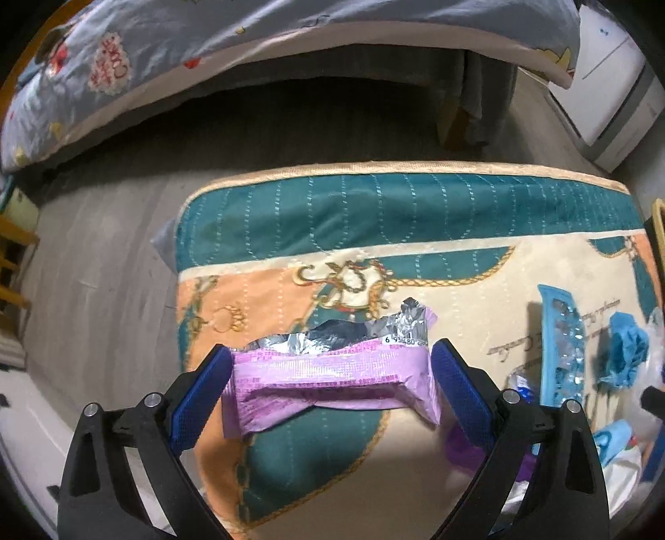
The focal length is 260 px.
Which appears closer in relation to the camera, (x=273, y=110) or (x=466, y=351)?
(x=466, y=351)

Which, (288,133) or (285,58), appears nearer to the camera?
(285,58)

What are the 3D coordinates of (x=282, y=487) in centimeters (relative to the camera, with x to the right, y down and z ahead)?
(-2.6, 11.2, 9.8)

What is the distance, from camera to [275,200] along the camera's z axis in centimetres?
14.1

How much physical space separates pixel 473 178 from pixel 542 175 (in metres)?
0.084

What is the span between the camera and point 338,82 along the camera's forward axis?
53.7 centimetres

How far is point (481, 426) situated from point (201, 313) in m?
0.141

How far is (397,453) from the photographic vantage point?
0.104 metres

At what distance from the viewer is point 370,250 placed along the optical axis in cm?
13.5

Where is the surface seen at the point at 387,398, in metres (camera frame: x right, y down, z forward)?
(0.026, 0.060, 0.111)

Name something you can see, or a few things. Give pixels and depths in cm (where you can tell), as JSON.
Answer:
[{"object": "patterned mat", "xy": [374, 216], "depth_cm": 13.5}, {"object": "bed", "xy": [124, 62]}, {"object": "pink snack wrapper", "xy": [333, 374], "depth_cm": 10.3}]

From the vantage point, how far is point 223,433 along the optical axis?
0.353 ft

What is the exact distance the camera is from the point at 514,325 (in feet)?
0.398

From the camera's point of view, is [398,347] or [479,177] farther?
[479,177]

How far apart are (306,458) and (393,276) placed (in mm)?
106

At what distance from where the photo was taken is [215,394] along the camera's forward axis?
0.089 meters

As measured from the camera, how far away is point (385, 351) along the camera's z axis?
108 mm

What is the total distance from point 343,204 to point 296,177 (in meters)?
0.035
